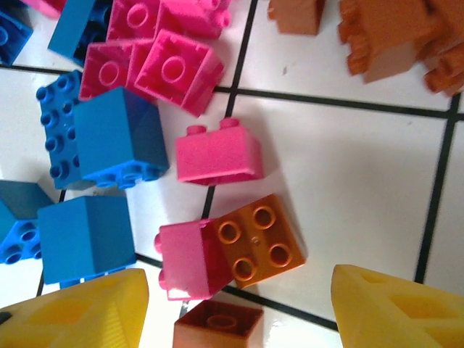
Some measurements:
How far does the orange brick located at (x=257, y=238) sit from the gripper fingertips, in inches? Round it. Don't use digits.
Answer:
One inch
